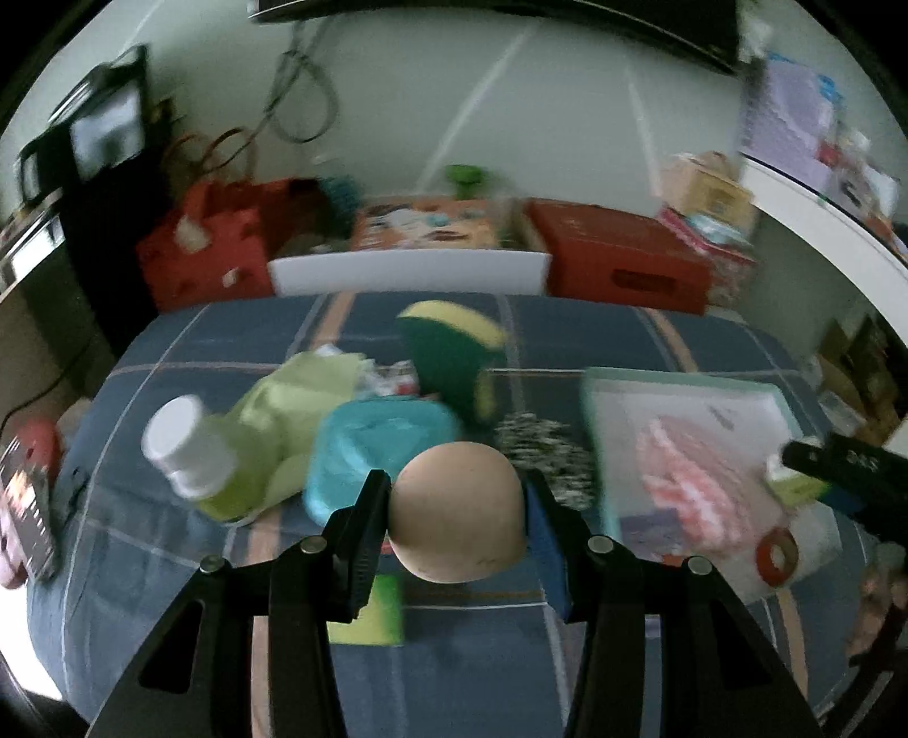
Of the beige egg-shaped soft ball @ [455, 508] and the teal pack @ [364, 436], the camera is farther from the teal pack.
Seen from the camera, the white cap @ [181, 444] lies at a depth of 15.9 cm.
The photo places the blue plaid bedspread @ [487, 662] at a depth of 16.9 cm.
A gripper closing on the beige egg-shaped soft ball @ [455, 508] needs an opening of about 4.2 cm.
